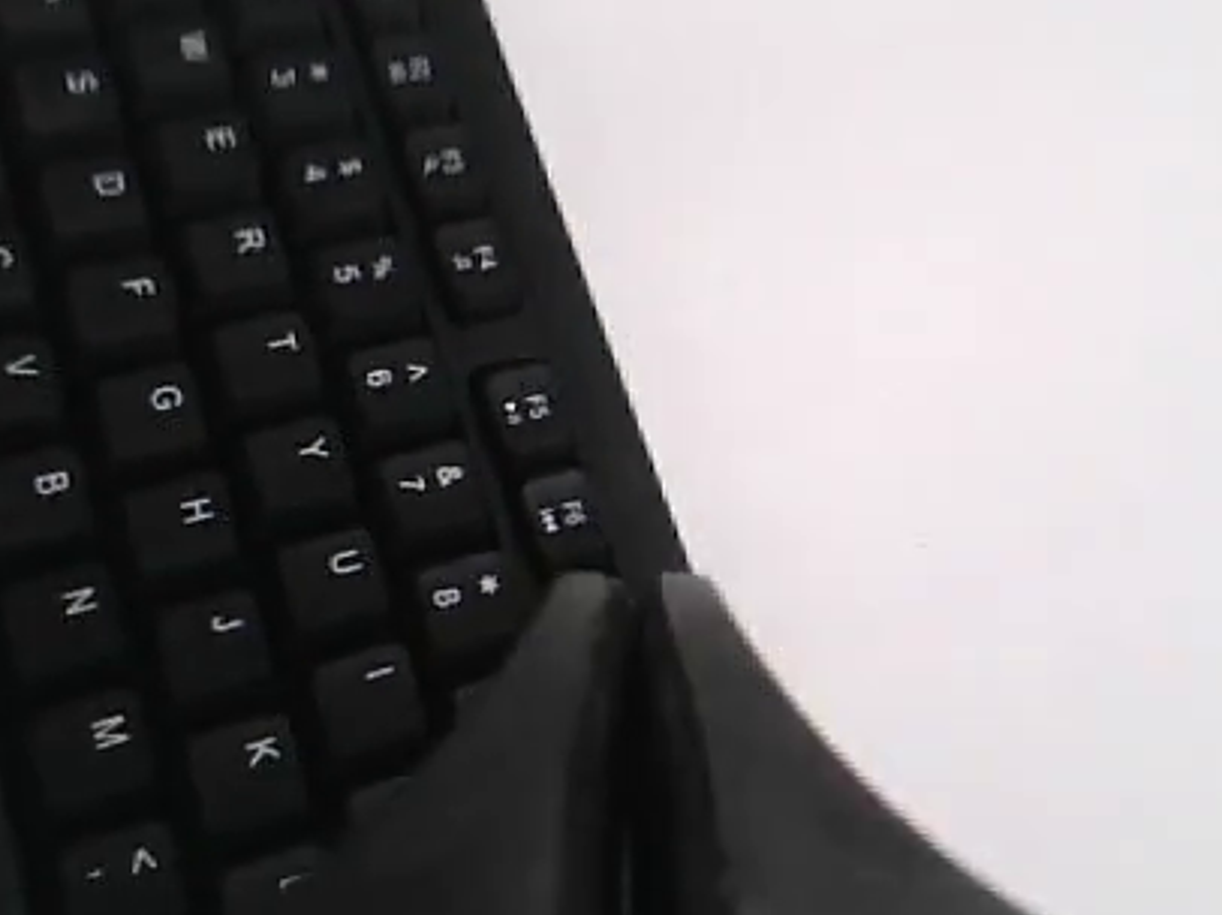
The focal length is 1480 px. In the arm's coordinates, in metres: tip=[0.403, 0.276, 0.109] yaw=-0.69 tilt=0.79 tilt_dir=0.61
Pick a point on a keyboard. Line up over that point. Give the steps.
Keyboard: pixel (142, 419)
Spot straight below the gripper: (383, 862)
Error right in the picture ≈ -0.045 m
Error up in the picture ≈ 0.062 m
Picture right, in the arm's axes = (cos(yaw), sin(yaw)) = (cos(-0.69), sin(-0.69)) = (0.771, -0.637)
Picture up, in the arm's axes = (-sin(yaw), cos(yaw)) = (0.637, 0.771)
Move = error right × picture right + error up × picture up = -0.045 × (0.771, -0.637) + 0.062 × (0.637, 0.771) = (0.005, 0.076) m
Target = tip + move = (0.403, 0.276) + (0.005, 0.076) = (0.408, 0.352) m
Length of the move = √(0.005² + 0.076²) = 0.076 m
Lined up before the move (within 0.02 m)? 0.076 ≥ 0.02, so no
